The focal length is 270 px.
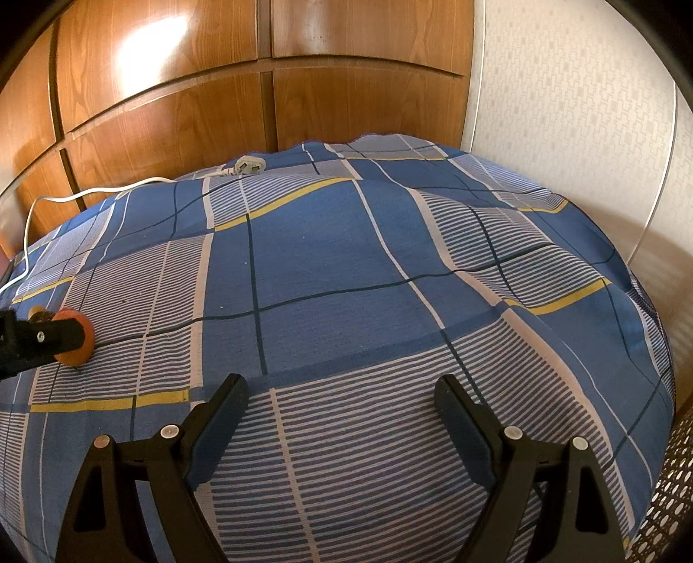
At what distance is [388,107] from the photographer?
370mm

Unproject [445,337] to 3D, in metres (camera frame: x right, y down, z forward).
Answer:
(0.056, 0.019, 0.133)

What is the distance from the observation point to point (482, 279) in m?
0.16

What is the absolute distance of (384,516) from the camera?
74mm

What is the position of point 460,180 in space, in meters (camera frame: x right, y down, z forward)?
(0.156, -0.159, 0.297)

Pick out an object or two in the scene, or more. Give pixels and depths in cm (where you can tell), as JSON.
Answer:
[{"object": "orange", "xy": [89, 340]}, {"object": "pale wall", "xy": [563, 108]}, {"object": "wooden wardrobe doors", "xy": [173, 108], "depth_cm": 26.3}]

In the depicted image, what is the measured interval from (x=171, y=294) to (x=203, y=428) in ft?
0.40

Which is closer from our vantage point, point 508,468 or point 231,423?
point 508,468

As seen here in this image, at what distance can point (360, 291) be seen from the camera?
0.16 metres

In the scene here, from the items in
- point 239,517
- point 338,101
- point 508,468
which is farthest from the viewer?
point 338,101

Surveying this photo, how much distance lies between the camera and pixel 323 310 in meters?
0.15

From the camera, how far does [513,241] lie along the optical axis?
164 mm

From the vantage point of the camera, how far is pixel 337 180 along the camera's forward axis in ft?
0.66

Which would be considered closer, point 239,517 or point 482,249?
point 239,517

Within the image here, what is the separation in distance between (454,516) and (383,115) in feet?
1.69

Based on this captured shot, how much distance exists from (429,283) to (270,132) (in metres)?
0.36

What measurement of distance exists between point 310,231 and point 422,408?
0.485 ft

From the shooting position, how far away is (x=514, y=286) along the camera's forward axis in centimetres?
16.3
